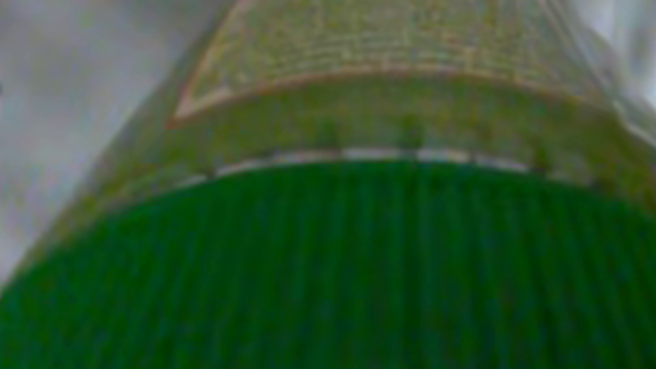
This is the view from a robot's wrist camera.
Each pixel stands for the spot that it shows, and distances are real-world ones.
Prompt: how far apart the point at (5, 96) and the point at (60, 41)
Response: 2.0 cm.

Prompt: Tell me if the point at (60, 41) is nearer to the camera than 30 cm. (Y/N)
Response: Y.

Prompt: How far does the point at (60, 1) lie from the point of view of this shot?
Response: 15.3 cm.

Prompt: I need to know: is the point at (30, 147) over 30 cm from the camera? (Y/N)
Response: N.

